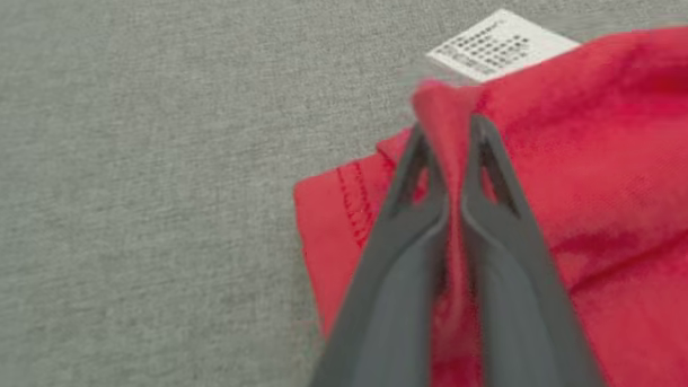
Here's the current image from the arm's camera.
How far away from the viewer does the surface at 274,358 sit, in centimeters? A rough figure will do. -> 14 cm
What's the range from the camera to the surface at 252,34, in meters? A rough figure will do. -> 0.21 m
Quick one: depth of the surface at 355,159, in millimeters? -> 171 mm
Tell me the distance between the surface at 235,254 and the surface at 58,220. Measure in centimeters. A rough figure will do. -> 5 cm
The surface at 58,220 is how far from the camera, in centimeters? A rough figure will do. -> 18 cm
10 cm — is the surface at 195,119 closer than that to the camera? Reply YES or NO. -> NO
